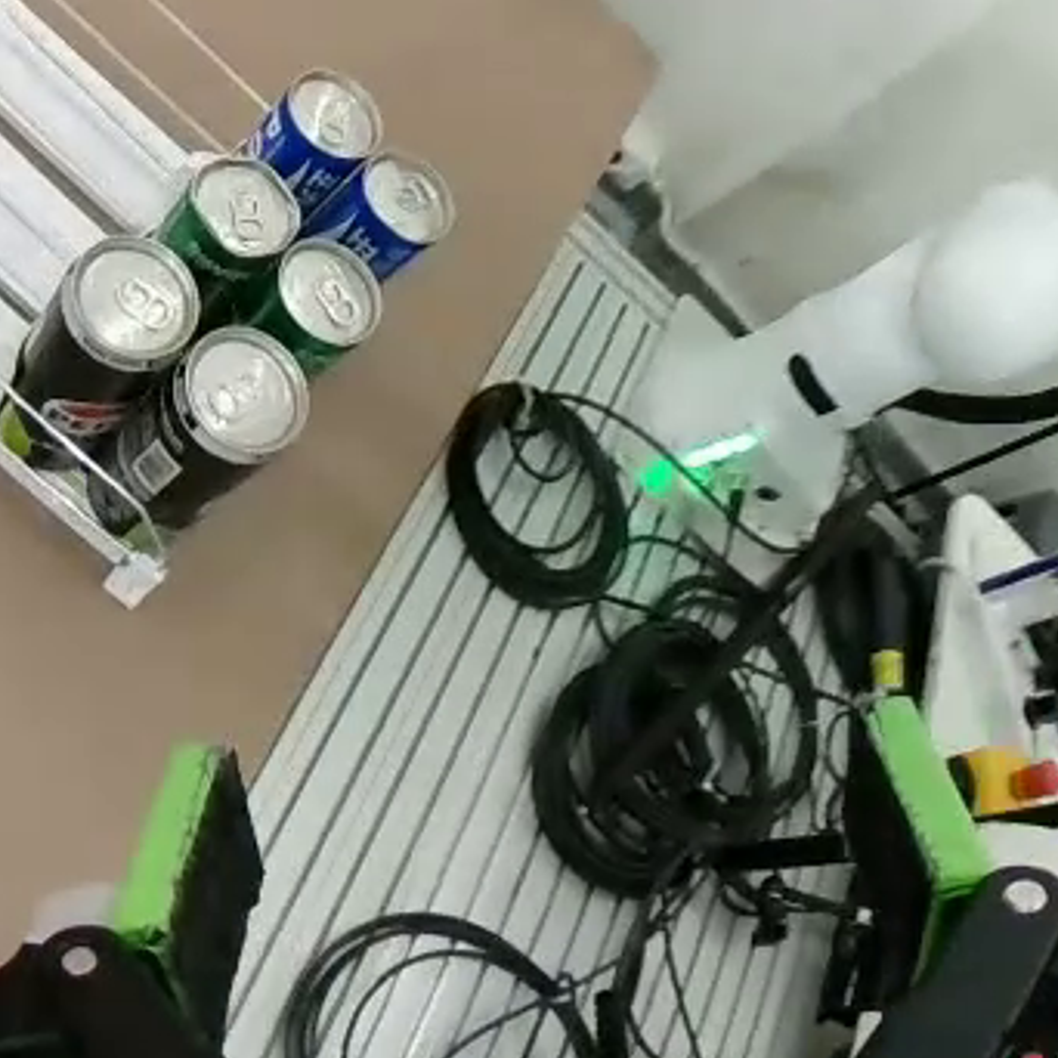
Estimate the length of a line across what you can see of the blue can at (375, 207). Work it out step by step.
Actual size ~ 4.8 cm
Endpoints: (348, 180), (418, 250)
Apparent size = sqrt((418 - 348)**2 + (250 - 180)**2) = 99 px
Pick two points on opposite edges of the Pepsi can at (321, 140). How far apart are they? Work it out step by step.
Actual size ~ 4.8 cm
Endpoints: (283, 102), (353, 172)
Apparent size = sqrt((353 - 283)**2 + (172 - 102)**2) = 99 px
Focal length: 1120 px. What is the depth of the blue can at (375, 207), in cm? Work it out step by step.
Distance = focal length * actual size / apparent size = 1120 * 4.8 / 99 = 54.3 cm
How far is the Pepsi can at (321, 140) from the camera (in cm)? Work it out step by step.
Distance = focal length * actual size / apparent size = 1120 * 4.8 / 99 = 54.3 cm
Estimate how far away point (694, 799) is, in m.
0.84
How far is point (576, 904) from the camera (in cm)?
76.9
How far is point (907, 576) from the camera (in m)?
1.15
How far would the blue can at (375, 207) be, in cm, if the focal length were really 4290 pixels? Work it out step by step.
Distance = focal length * actual size / apparent size = 4290 * 4.8 / 99 = 208.0 cm
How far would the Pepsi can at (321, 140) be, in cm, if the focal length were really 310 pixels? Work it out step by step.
Distance = focal length * actual size / apparent size = 310 * 4.8 / 99 = 15.0 cm
